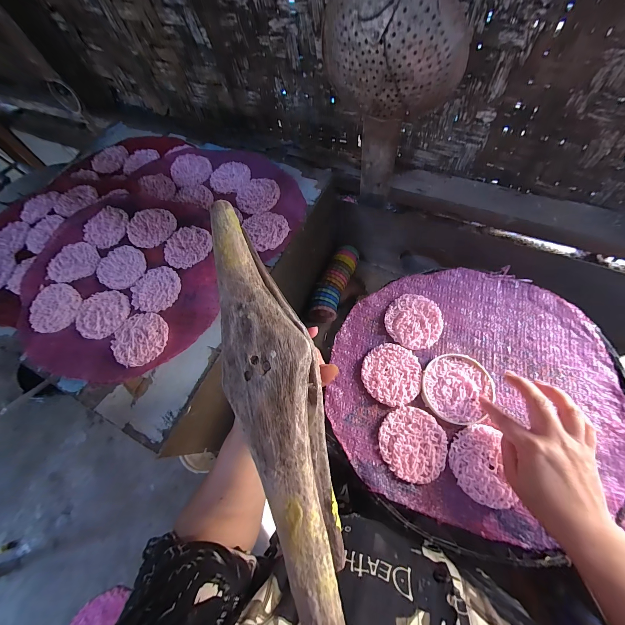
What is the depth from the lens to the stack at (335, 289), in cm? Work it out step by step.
Edges: (348, 245), (315, 326)
Real span parallel to the image plane ~ 20.6 cm
Span in the image = sqrt((348 - 315)**2 + (326 - 245)**2) = 87 px
Focal length ~ 270 px
Depth = focal length * real span / span in the image = 270 * 20.6 / 87 = 63.9 cm
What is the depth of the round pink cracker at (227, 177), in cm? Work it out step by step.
Edges: (209, 177), (251, 177)
Real span parallel to the image plane ~ 8.0 cm
Span in the image = 251 - 209 = 42 px
Depth = focal length * real span / span in the image = 270 * 8.0 / 42 = 51.4 cm
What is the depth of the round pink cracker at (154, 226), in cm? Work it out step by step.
Edges: (126, 228), (176, 228)
Real span parallel to the image plane ~ 8.6 cm
Span in the image = 176 - 126 = 50 px
Depth = focal length * real span / span in the image = 270 * 8.6 / 50 = 46.4 cm
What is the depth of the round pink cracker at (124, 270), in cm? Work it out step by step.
Edges: (96, 268), (146, 268)
Real span parallel to the image plane ~ 8.4 cm
Span in the image = 146 - 96 = 50 px
Depth = focal length * real span / span in the image = 270 * 8.4 / 50 = 45.4 cm
